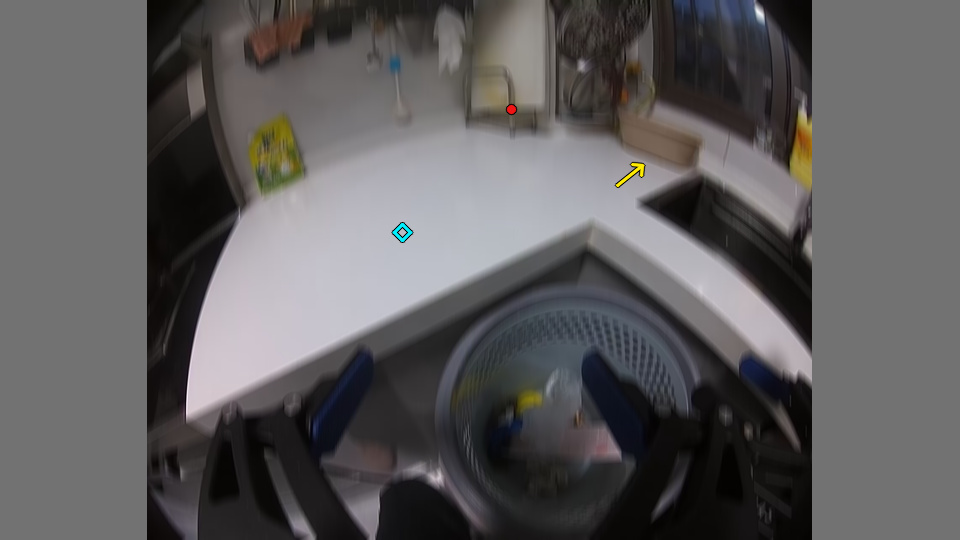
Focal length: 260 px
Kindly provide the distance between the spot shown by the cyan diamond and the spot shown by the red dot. About 45.0cm.
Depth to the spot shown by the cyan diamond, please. About 26.5cm.
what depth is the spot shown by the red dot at About 52.1cm.
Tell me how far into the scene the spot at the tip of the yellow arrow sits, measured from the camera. About 42.9cm.
